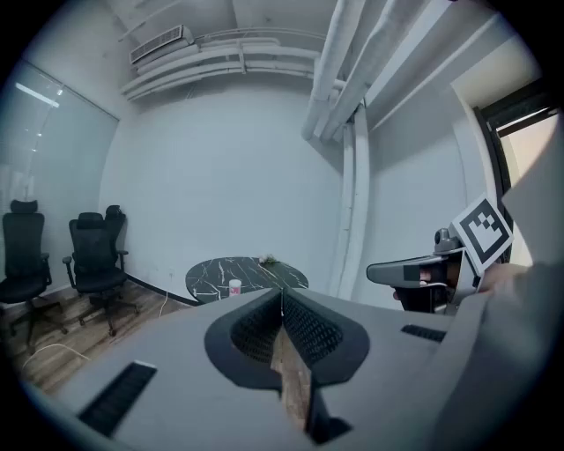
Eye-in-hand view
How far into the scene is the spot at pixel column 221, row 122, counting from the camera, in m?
1.328 meters

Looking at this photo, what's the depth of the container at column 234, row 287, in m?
0.571 meters

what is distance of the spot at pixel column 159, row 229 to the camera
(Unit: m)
1.299 meters

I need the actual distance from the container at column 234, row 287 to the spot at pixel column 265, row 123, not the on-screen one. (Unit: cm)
166.8 centimeters

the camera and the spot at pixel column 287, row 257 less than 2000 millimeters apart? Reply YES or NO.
YES

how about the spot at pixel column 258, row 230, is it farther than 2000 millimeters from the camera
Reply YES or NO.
NO

